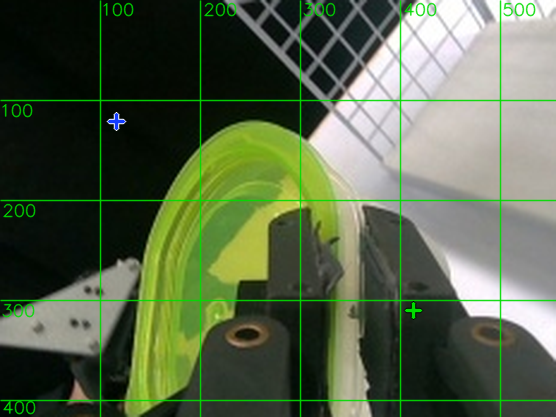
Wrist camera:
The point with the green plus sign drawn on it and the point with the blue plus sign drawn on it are 120.3 cm apart.
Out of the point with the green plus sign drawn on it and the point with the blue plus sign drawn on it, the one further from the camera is the point with the blue plus sign drawn on it.
